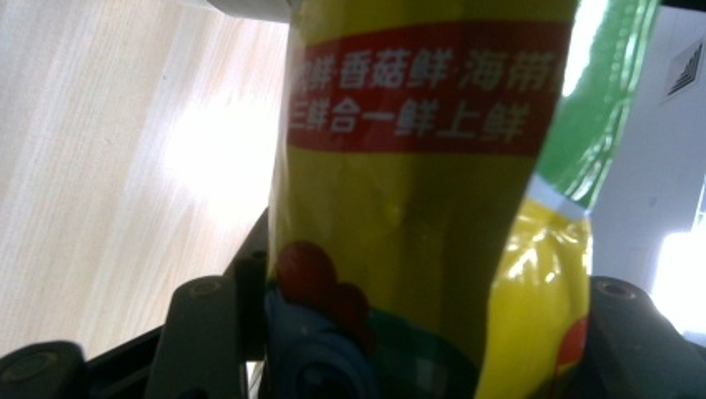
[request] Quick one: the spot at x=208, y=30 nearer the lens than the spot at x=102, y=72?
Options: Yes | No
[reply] No
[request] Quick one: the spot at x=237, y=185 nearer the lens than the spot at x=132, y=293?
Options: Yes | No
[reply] No
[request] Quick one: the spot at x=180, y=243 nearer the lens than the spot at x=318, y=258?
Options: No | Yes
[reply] No
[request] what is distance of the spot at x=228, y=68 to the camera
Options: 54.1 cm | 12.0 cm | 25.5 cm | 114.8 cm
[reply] 25.5 cm
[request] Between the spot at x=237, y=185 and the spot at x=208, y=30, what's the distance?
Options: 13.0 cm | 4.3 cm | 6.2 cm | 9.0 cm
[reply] 13.0 cm
